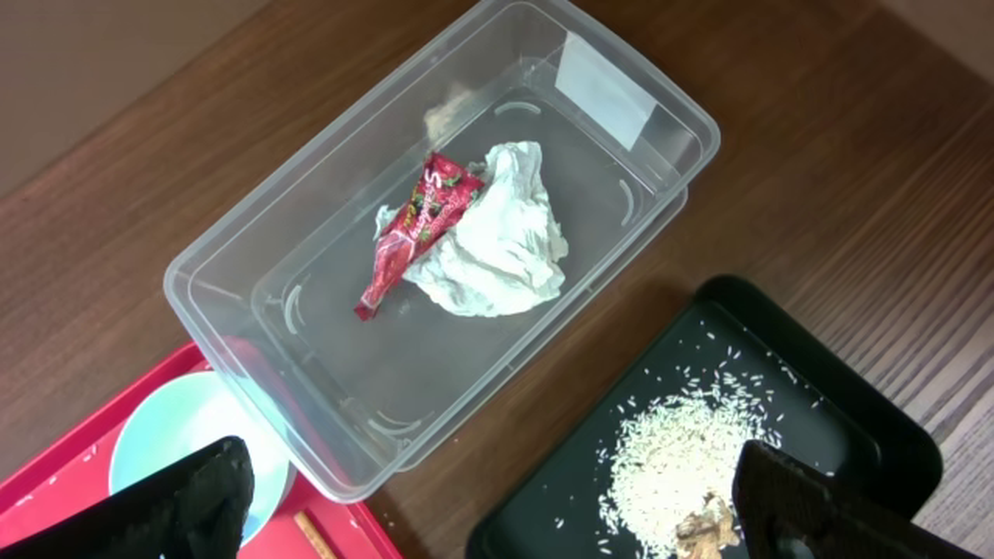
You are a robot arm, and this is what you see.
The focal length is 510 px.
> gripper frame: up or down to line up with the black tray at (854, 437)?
down
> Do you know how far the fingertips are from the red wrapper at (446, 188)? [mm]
305
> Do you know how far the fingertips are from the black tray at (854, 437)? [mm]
383
